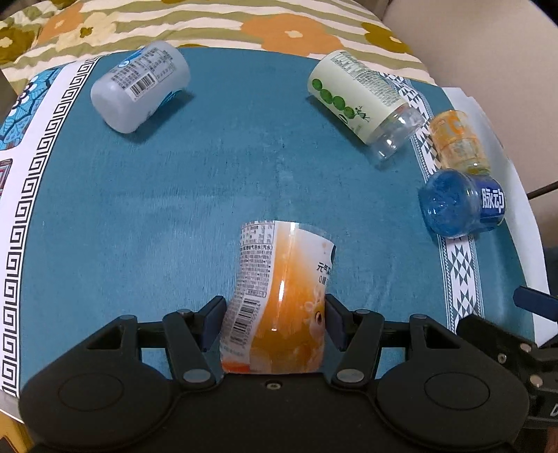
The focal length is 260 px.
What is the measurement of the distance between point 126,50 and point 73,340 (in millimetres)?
714

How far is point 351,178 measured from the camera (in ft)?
0.737

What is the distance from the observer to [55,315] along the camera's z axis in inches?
5.88

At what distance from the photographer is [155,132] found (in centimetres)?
20.1

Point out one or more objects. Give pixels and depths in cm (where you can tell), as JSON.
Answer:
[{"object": "teal cloth", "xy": [209, 174], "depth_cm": 20.0}, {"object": "orange-labelled clear plastic cup", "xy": [279, 296]}]

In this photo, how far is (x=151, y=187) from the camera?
19.1 cm

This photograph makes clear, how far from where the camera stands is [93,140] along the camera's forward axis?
0.616 ft

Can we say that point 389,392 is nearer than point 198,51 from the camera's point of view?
Yes

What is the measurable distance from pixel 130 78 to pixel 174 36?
1.891ft

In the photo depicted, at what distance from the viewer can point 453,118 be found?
0.713 ft

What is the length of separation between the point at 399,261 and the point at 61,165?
0.326 metres

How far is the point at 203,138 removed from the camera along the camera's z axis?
0.208m

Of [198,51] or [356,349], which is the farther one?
[198,51]

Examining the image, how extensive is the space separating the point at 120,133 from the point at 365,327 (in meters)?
0.242

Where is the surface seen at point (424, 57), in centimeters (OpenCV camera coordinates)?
(58.5, -72.2, 69.2)

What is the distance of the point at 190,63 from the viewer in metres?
0.231

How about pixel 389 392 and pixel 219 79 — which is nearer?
pixel 389 392

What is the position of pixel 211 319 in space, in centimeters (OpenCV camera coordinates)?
(-3.0, 3.6, 11.7)
